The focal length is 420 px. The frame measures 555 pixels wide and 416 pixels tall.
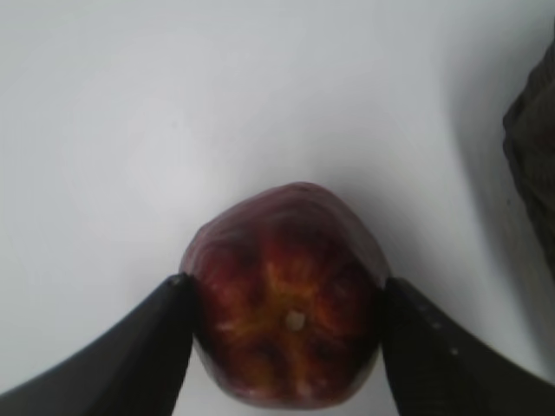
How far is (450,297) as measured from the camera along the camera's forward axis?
0.17 m

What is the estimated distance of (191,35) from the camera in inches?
6.37

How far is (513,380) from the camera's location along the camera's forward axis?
0.233 ft

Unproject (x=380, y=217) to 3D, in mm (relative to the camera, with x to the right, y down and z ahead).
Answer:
(39, 8, 165)

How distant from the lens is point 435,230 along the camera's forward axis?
16.6cm

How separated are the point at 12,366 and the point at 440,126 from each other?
18.8 cm

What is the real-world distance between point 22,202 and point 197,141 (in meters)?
0.07

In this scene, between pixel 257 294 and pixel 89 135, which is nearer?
pixel 257 294

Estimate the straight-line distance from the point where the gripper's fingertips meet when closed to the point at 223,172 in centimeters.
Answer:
6.5

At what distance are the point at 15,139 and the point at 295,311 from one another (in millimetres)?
129

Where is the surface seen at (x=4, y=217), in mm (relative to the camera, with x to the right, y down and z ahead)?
(-104, 8, 163)

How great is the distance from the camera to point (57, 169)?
162mm

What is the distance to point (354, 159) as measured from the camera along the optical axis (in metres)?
0.16

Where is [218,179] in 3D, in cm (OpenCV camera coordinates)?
(-2.4, -0.6, 16.3)

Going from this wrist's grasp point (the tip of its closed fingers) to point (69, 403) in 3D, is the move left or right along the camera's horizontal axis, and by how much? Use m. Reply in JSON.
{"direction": "left", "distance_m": 0.034}

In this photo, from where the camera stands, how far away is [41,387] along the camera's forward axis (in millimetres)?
69

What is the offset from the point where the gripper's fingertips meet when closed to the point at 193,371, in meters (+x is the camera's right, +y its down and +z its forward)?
(-0.036, 0.036, 0.046)

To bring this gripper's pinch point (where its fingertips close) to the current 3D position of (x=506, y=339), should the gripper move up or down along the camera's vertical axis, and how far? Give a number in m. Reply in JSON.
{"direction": "down", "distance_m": 0.024}

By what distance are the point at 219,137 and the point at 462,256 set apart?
10.5 cm

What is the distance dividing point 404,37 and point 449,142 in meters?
0.04

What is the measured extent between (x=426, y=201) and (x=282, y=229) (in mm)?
80

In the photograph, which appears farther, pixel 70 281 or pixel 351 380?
pixel 70 281

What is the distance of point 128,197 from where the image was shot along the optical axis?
0.16 metres

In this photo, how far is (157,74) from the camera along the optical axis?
16.2 cm
